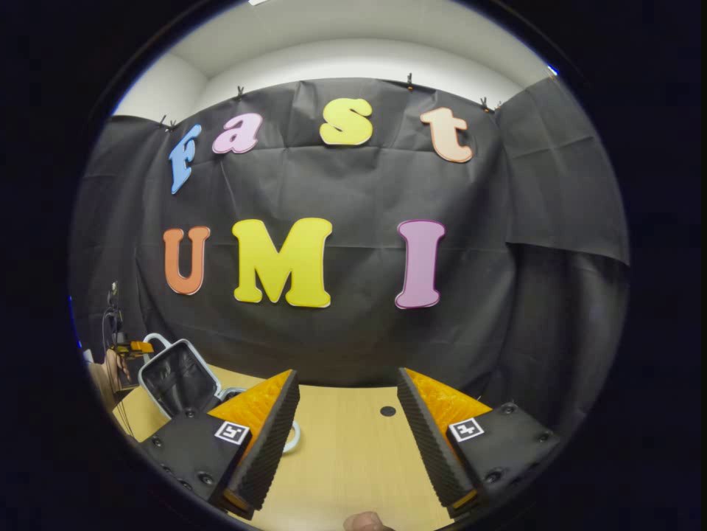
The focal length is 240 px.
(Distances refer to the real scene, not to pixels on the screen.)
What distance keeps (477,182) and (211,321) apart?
1184 mm

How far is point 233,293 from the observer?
0.815 metres

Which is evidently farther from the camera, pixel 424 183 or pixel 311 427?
pixel 424 183

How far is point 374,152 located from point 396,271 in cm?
46.9

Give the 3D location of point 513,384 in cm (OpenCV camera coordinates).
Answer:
(71.0, 55.9, 75.6)

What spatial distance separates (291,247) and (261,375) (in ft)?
1.991

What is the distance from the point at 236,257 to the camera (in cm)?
80.5

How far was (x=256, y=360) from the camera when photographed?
2.746 ft

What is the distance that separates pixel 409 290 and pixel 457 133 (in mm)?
726

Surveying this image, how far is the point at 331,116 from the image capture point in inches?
29.26

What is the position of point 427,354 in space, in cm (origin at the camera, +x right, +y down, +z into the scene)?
(28.2, 36.9, 82.0)

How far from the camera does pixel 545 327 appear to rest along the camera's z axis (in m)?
0.679

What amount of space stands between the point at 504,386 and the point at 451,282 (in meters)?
0.636

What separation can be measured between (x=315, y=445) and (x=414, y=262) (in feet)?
2.385

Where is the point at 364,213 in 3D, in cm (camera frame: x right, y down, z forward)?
(3.6, -19.4, 77.5)

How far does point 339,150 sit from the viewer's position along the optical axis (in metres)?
0.751

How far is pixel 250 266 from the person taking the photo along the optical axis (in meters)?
0.792

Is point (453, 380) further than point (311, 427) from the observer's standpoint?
Yes

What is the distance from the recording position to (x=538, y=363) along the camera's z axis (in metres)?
0.667

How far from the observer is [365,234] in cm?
78.0
